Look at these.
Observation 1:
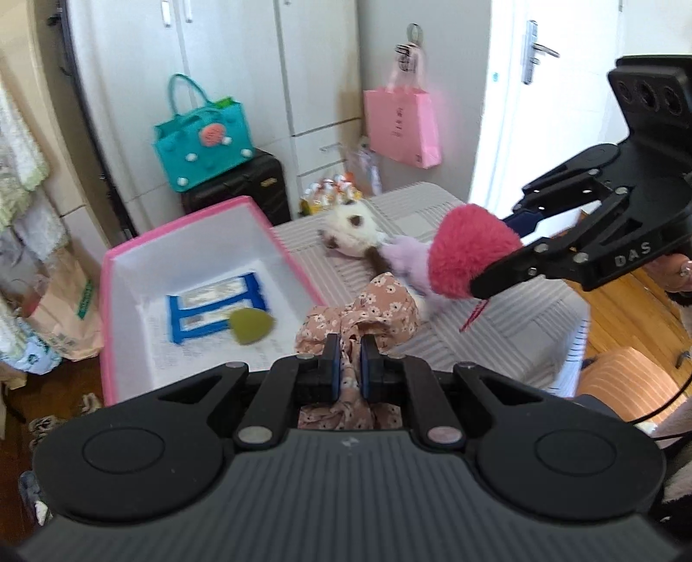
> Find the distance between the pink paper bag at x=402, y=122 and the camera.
984 mm
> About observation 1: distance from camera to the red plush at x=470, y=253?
169 mm
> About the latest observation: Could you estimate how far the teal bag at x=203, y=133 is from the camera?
783 mm
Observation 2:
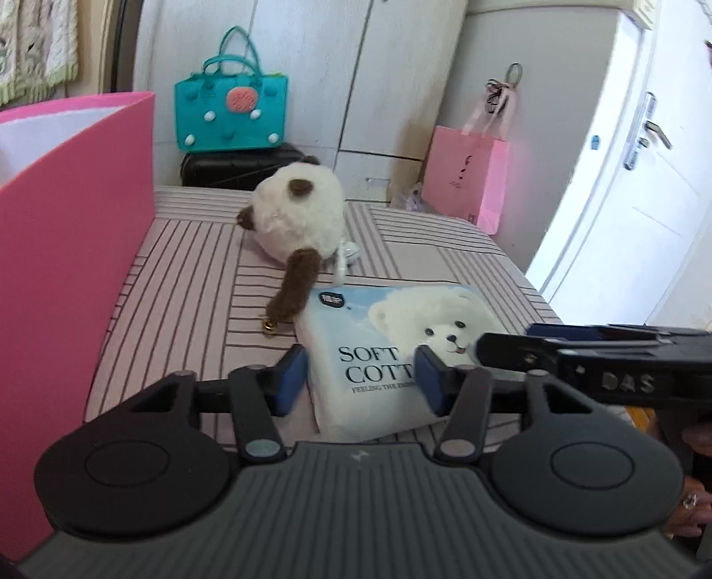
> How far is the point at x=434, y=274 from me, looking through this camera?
269 mm
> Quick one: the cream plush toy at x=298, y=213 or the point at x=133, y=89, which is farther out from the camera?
the point at x=133, y=89
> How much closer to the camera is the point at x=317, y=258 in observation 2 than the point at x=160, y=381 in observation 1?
99 mm
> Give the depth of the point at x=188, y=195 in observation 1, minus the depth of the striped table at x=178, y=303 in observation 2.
690 mm
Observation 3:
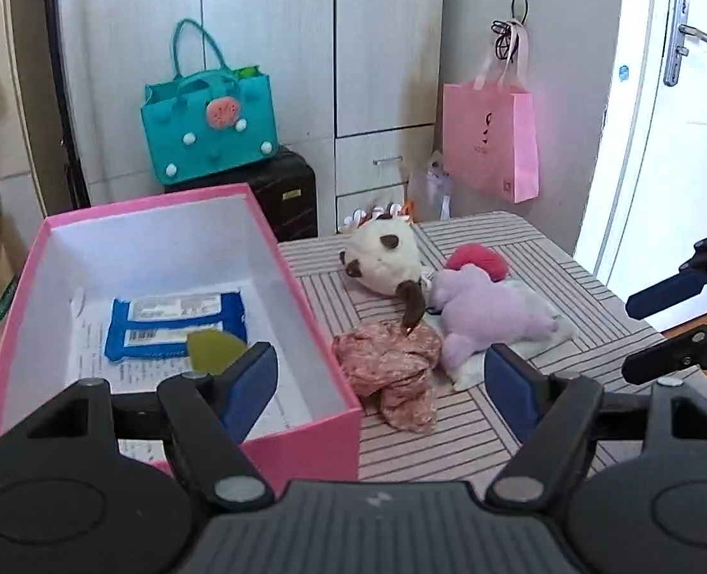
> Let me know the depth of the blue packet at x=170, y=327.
388 mm
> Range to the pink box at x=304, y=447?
209 mm
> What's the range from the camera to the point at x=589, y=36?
749 mm
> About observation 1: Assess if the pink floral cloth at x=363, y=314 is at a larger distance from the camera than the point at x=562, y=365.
no
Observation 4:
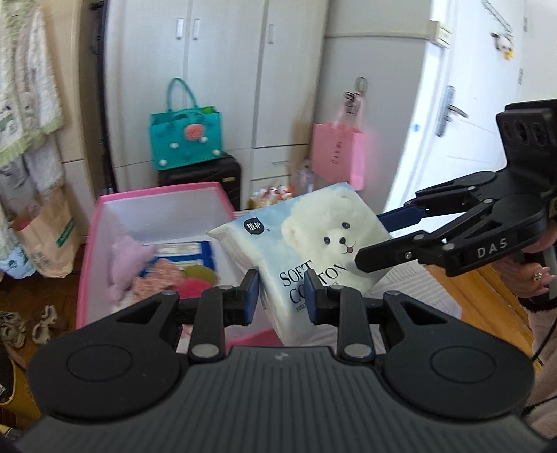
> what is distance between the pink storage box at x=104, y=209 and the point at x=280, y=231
312 mm
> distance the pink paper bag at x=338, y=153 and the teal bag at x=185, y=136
633 mm
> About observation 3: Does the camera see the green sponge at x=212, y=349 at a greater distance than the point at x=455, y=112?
no
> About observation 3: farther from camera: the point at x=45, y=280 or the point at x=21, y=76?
the point at x=21, y=76
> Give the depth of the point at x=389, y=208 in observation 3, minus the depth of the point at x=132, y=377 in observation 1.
1197 mm
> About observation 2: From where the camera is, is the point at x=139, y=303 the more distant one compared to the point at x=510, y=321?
no
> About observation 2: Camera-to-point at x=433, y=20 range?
826 mm
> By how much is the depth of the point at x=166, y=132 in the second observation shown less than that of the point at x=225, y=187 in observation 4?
243 mm
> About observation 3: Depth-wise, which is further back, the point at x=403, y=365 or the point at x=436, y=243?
the point at x=436, y=243
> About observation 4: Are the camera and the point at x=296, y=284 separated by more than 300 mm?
no
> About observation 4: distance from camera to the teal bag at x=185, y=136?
875 mm
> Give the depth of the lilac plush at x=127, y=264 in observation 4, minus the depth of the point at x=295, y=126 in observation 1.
-841 mm
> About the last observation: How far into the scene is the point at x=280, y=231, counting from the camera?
178 mm
